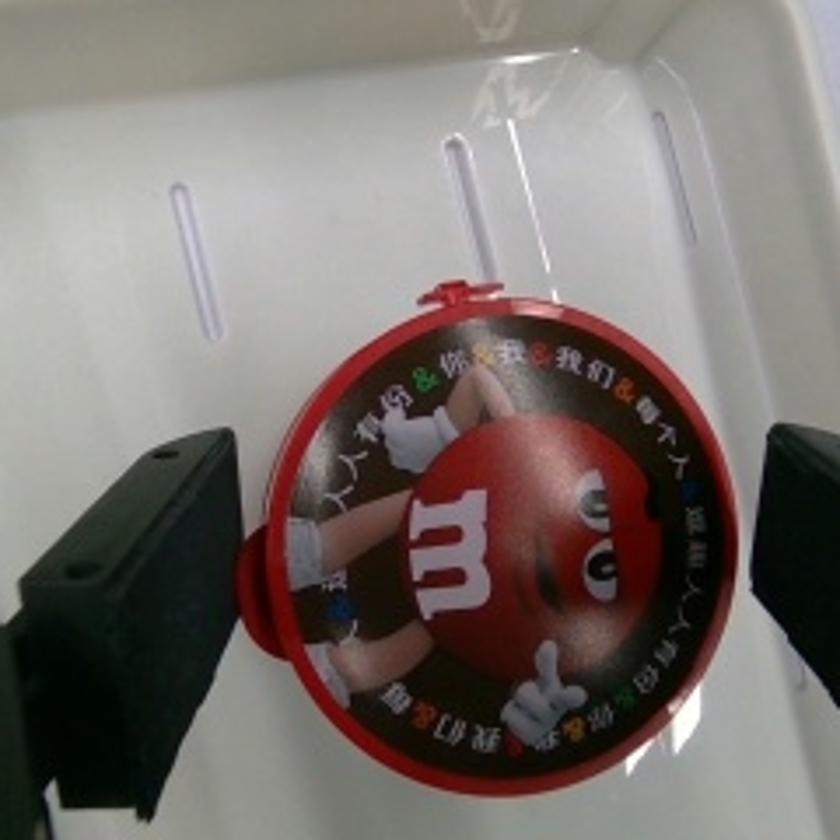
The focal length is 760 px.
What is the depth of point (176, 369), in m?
0.164
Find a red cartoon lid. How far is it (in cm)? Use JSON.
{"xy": [491, 554], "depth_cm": 8.3}
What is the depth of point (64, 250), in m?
0.159
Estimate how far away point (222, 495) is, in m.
0.088
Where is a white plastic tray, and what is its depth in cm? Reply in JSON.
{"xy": [75, 218], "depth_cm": 16.0}
